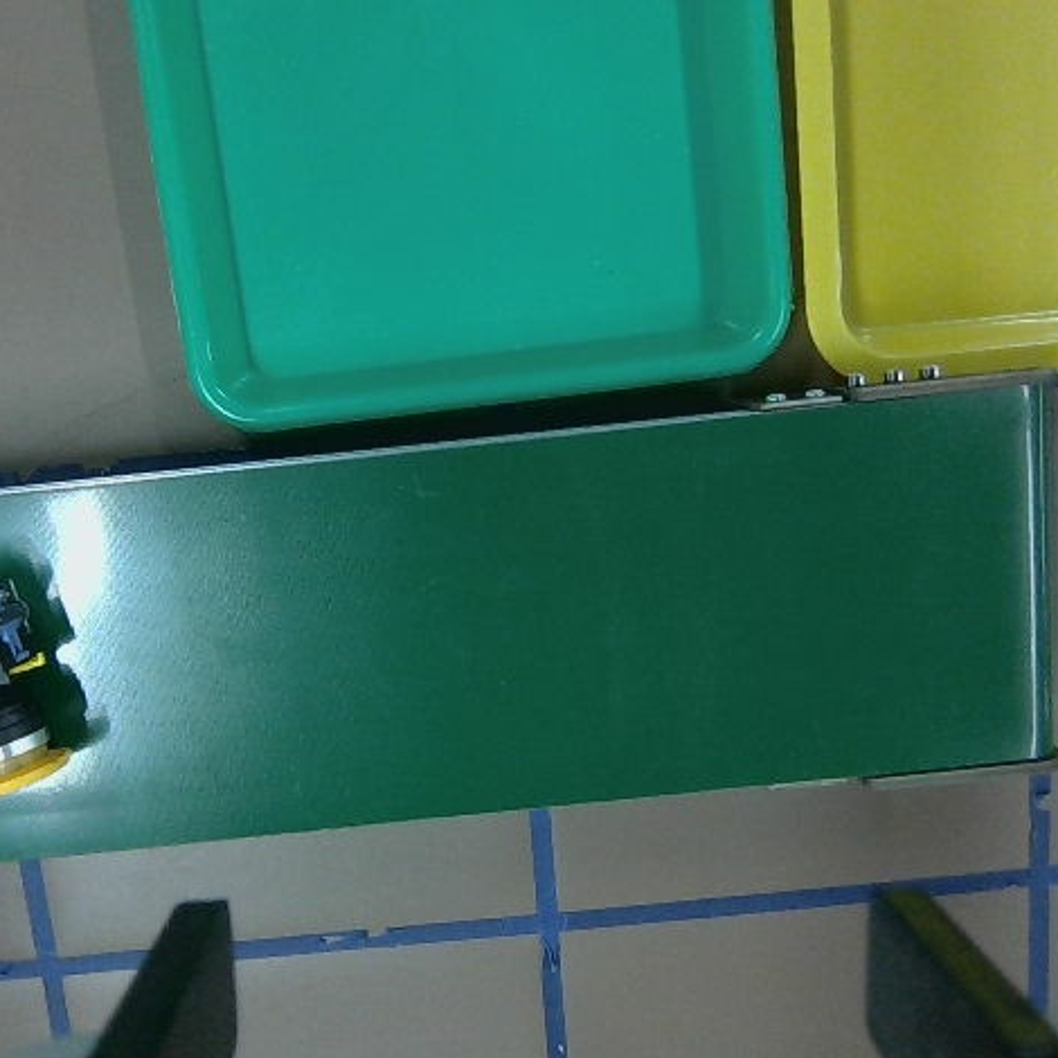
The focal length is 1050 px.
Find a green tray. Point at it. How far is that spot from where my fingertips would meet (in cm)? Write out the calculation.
Where the fingertips would meet: pixel (542, 917), depth ≈ 16.0 cm
Green tray: pixel (440, 203), depth ≈ 44.8 cm
Forward = object depth - fingertip depth = 44.8 - 16.0 = 28.8 cm
Right of the fingertips ≈ -2.3 cm
Down from the fingertips ≈ -20.2 cm
Distance = √(forward² + right² + down²) = √(28.8² + (-2.3)² + (-20.2)²) = 35.3 cm
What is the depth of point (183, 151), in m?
0.428
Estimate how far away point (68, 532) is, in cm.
40.6
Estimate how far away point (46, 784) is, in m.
0.425
